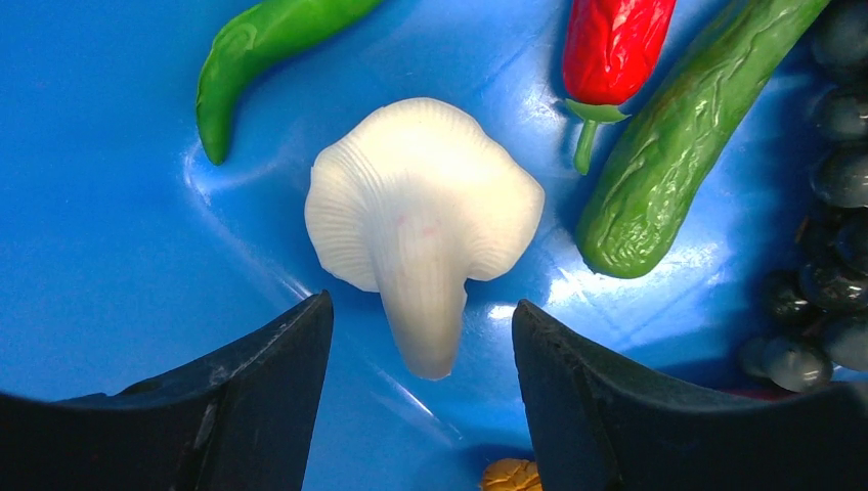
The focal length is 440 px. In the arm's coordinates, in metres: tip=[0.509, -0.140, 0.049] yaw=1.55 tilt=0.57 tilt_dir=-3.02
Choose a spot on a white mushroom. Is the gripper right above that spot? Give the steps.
White mushroom: at (423, 207)
Where the gripper would land: (420, 305)
Error right in the image ≈ 0.001 m
Error up in the image ≈ 0.034 m
Image right, in the arm's axes = (cos(yaw), sin(yaw)) = (cos(1.55), sin(1.55)) = (0.021, 1.000)
Image up, in the arm's axes = (-sin(yaw), cos(yaw)) = (-1.000, 0.021)
Move = error right × image right + error up × image up = 0.001 × (0.021, 1.000) + 0.034 × (-1.000, 0.021) = (-0.034, 0.002) m
Target = tip + move = (0.509, -0.140) + (-0.034, 0.002) = (0.475, -0.138) m
Length of the move = √((-0.034)² + 0.002²) = 0.034 m
Lined up (within 0.02 m)? 0.034 ≥ 0.02, so no
